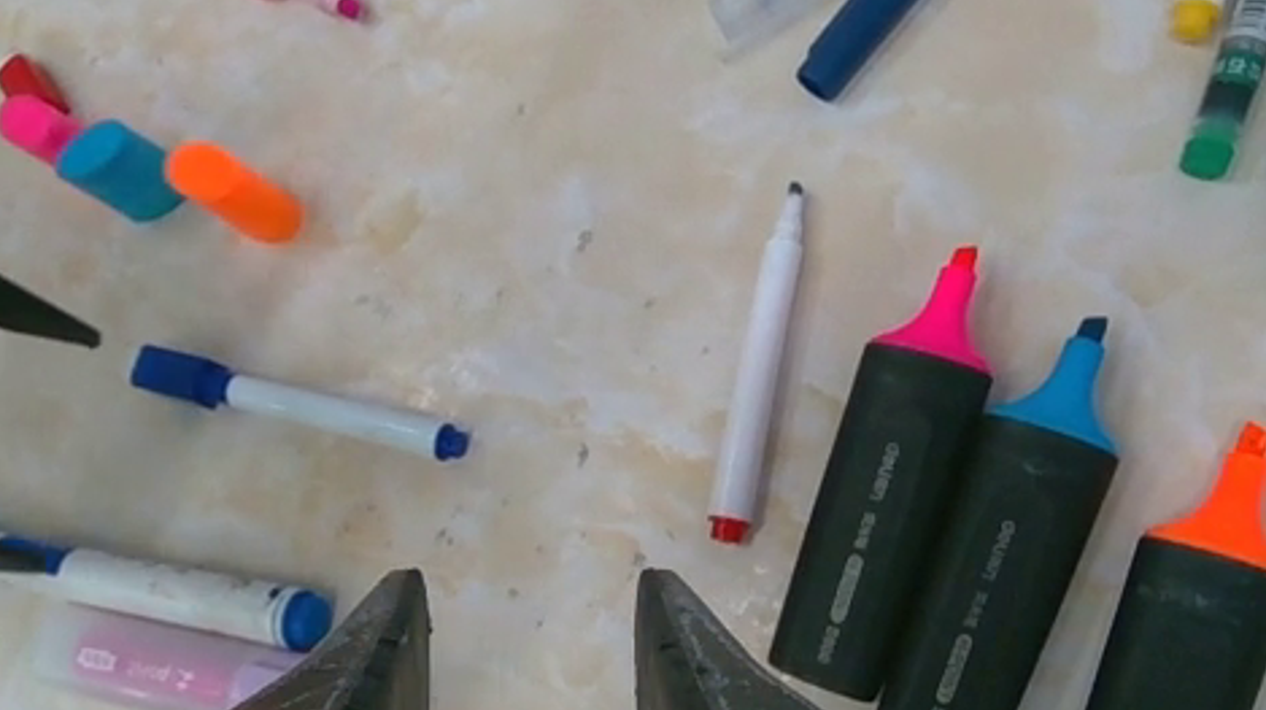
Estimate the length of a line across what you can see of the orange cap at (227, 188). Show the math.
Actual size ≈ 3.9 cm
Edges: (174, 154), (296, 233)
Size in the image = √((296 − 174)² + (233 − 154)²) = 145 px
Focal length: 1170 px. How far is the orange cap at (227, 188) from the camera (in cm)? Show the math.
Depth = focal length × actual size / size in the image = 1170 × 3.9 / 145 = 31.5 cm
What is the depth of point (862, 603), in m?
0.242
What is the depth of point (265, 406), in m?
0.313
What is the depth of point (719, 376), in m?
0.278
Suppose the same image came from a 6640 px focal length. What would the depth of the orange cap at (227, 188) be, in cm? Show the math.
Depth = focal length × actual size / size in the image = 6640 × 3.9 / 145 = 178.6 cm
